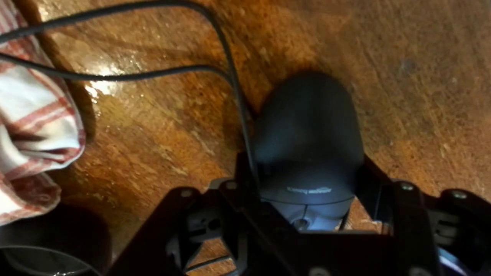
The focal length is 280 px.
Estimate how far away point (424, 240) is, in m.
0.084
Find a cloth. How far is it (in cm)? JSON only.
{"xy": [41, 128], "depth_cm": 13.1}
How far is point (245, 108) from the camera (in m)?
0.152
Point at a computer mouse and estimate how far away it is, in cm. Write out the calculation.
Position in the image: (307, 145)
Endpoints: (255, 159), (362, 145)
Span in pixels = √((362 - 255)² + (159 - 145)²) = 108 px
Physical span ≈ 5.6 cm
Depth = focal length × physical span / span in pixels = 280 × 5.6 / 108 = 14.5 cm
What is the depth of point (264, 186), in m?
0.146
